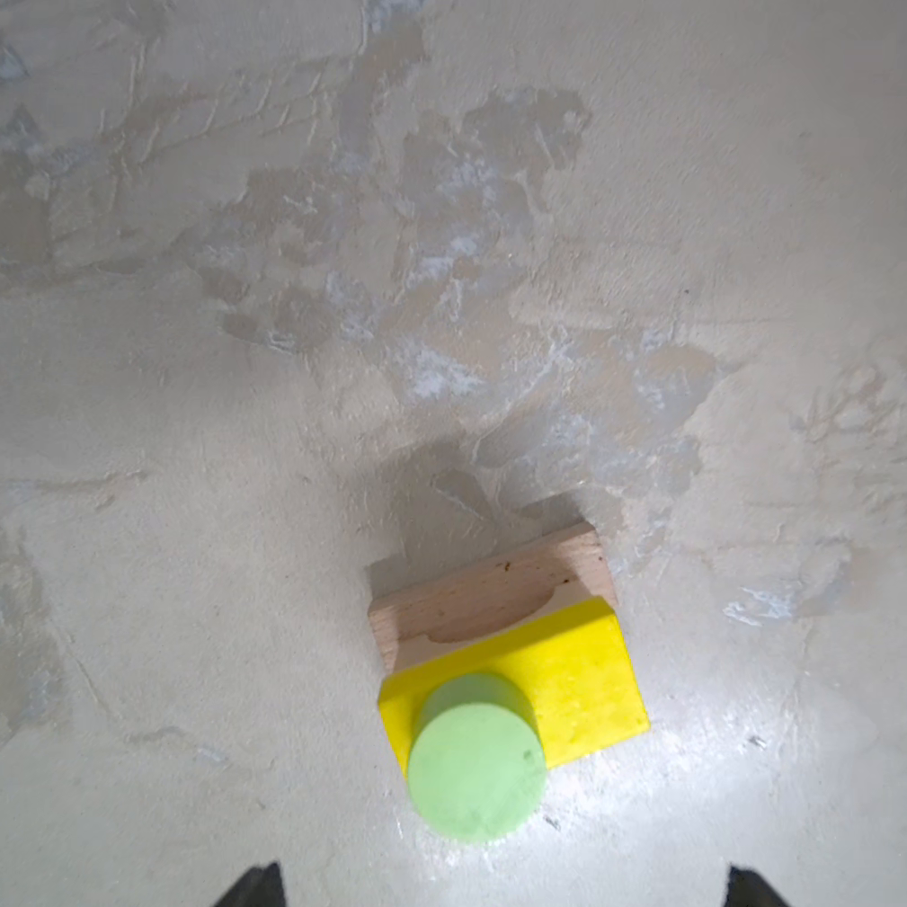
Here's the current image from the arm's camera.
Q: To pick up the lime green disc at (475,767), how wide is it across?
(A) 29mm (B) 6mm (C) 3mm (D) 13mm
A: A
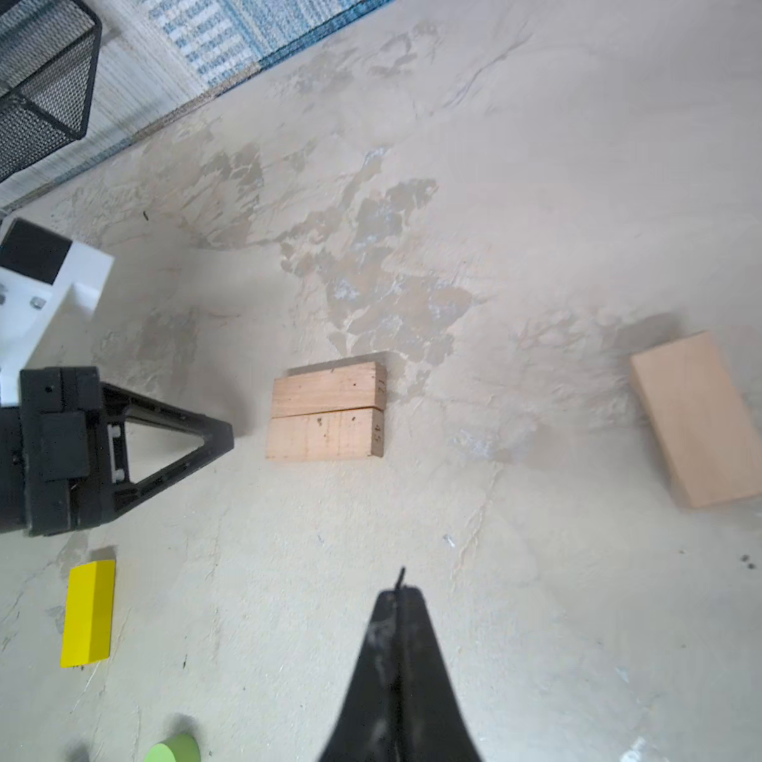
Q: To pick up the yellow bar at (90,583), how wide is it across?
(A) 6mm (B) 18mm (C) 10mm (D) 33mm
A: D
